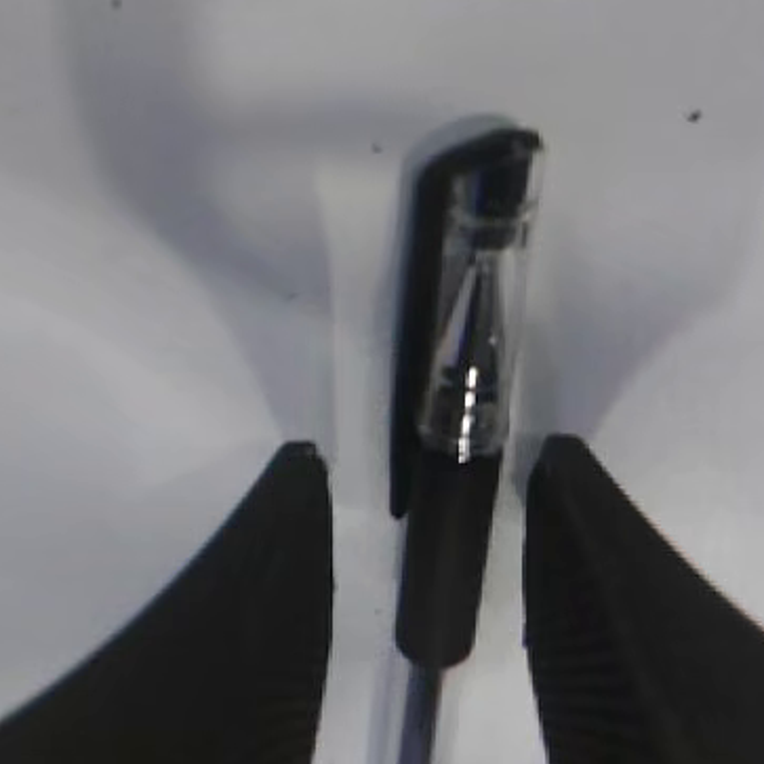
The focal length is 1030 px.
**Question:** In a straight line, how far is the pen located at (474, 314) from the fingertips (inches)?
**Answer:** 0.9

